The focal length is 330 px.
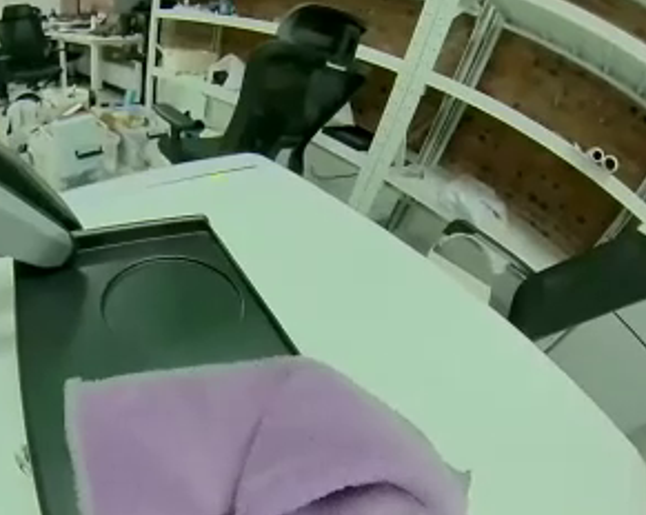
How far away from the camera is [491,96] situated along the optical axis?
1.733 m

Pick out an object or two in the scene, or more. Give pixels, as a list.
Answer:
- soft purple cloth (251, 438)

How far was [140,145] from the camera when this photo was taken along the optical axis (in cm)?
210.7

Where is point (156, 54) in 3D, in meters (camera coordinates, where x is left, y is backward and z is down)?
(1.196, -2.365, -1.667)

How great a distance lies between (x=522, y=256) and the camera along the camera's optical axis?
4.276ft

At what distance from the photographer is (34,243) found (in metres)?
0.148

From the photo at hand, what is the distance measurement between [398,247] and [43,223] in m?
0.437

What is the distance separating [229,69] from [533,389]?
231.5cm

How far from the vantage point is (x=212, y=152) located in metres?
1.451

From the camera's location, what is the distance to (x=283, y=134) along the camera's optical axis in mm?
1274

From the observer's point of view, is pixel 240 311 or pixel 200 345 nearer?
pixel 200 345

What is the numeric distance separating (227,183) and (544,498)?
550 millimetres

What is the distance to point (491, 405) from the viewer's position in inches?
12.59

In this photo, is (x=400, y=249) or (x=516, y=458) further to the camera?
(x=400, y=249)

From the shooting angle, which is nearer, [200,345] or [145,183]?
[200,345]

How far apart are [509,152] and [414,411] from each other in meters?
1.870

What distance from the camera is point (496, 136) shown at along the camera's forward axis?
178.0cm

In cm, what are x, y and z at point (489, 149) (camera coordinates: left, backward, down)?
(-89.4, -182.0, -60.0)
